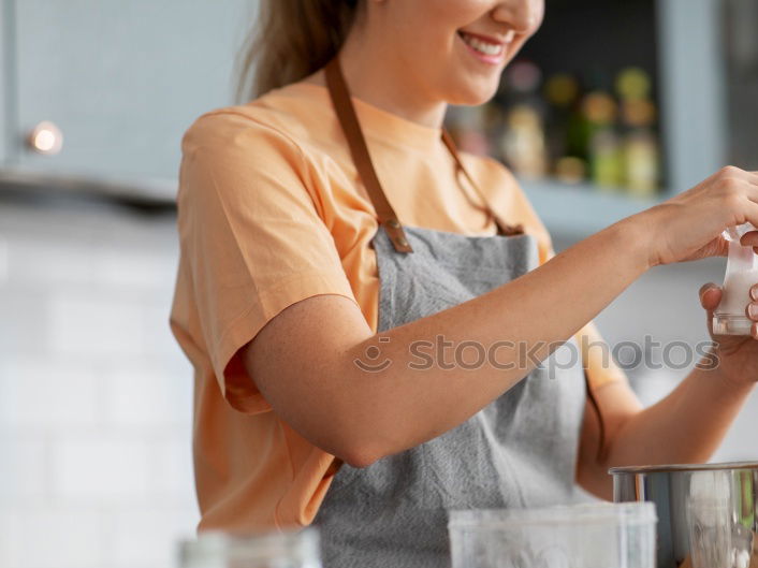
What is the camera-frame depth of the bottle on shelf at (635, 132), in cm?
449.3
